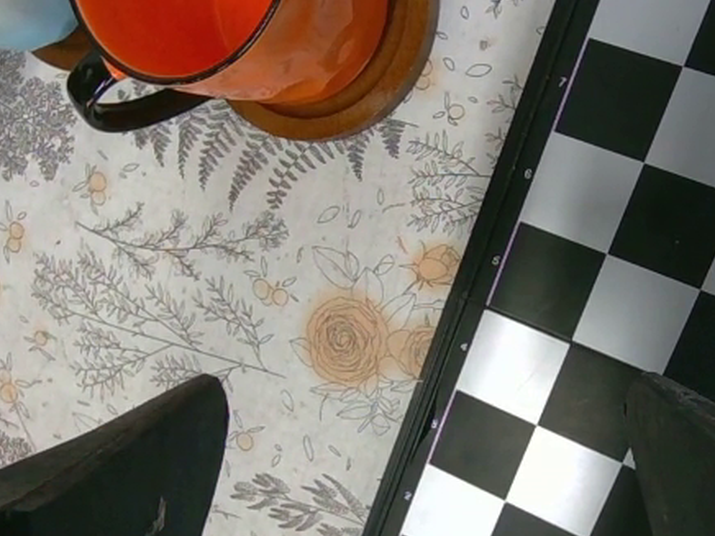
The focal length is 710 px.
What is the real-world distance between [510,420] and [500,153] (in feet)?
0.345

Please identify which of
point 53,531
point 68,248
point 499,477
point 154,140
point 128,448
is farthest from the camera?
point 68,248

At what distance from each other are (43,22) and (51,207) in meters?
0.107

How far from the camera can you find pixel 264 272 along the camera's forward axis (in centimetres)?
34.0

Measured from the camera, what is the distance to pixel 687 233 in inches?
9.62

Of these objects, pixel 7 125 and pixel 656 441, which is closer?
pixel 656 441

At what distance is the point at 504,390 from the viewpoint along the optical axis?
10.90 inches

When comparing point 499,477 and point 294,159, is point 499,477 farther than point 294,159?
No

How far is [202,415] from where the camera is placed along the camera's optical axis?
0.136 meters

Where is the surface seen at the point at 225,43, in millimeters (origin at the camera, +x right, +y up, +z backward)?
(-55, 96, -315)

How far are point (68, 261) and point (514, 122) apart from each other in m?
0.246

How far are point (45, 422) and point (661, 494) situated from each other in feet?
1.192

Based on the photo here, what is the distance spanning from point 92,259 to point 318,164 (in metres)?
0.137

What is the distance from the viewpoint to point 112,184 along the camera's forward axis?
370 millimetres

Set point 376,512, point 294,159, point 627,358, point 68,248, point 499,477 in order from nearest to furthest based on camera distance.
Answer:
1. point 627,358
2. point 499,477
3. point 376,512
4. point 294,159
5. point 68,248

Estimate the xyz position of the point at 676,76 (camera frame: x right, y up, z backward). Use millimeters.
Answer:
(113, 68, -242)

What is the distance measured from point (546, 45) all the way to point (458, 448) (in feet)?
0.530

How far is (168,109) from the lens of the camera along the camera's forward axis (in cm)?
29.5

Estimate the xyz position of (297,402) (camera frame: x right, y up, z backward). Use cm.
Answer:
(-2.7, -6.4, -33.9)

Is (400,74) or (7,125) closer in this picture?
(400,74)

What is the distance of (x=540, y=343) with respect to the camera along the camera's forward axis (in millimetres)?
269

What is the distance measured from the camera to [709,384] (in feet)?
0.804

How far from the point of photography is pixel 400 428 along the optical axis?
29.9 cm
